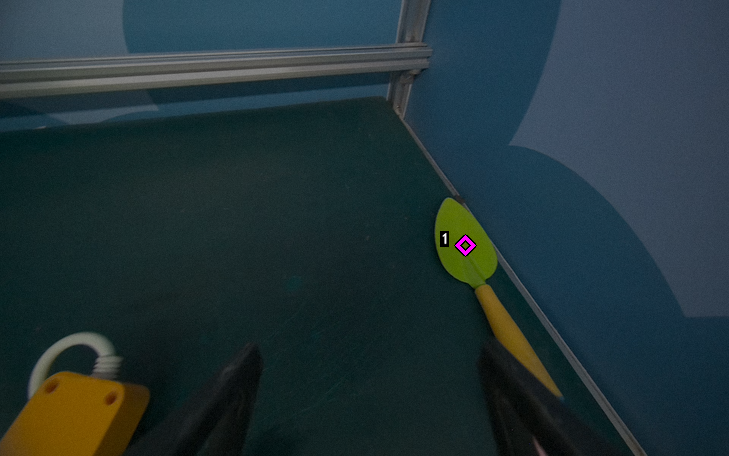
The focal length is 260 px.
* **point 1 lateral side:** right
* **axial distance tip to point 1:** 0.21 metres
